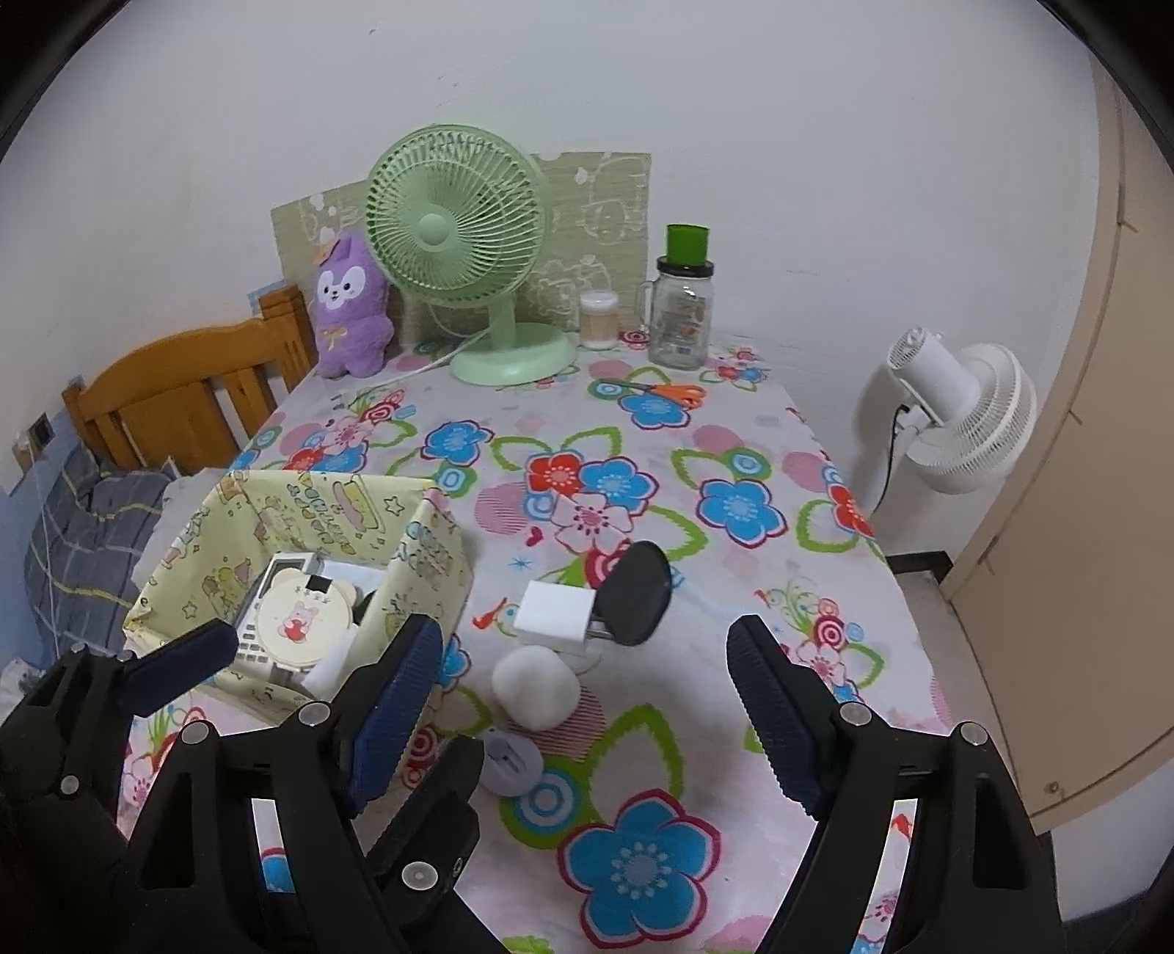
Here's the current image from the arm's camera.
Looking at the image, the round bear-face case at (301, 612) is positioned relative to the small grey round case at (512, 763) in this vertical direction: up.
The vertical direction in the picture that takes the small grey round case at (512, 763) to the white plug adapter at (555, 614) is up.
direction to move the small grey round case at (512, 763) to reach the round bear-face case at (301, 612), left or right: left
The round bear-face case at (301, 612), when compared with the black oval disc at (637, 604) in the photo, sits on the left.
To reach the black oval disc at (637, 604), the yellow fabric basket at (434, 566) would have to move horizontally in the image, toward the right.
In this photo, the way the round bear-face case at (301, 612) must go, left or right, to reach the white plug adapter at (555, 614) is right.
